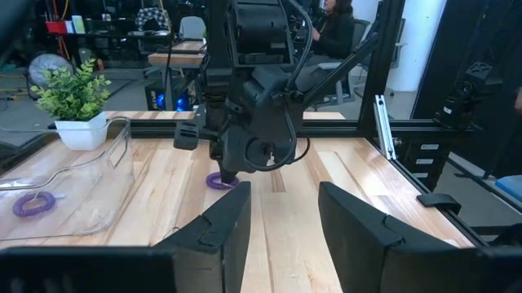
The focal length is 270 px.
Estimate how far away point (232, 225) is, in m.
0.07
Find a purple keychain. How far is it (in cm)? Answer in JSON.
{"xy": [214, 183], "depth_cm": 45.4}
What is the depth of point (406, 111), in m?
3.19
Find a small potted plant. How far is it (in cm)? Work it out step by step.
Position in the image: (75, 96)
Edge pixels: (57, 118), (109, 82)
Span in pixels = √((109 − 57)² + (118 − 82)²) = 63 px
Physical span ≈ 11.8 cm
Distance = focal length × physical span / span in pixels = 270 × 11.8 / 63 = 50.6 cm
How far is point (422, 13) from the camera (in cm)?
302.4
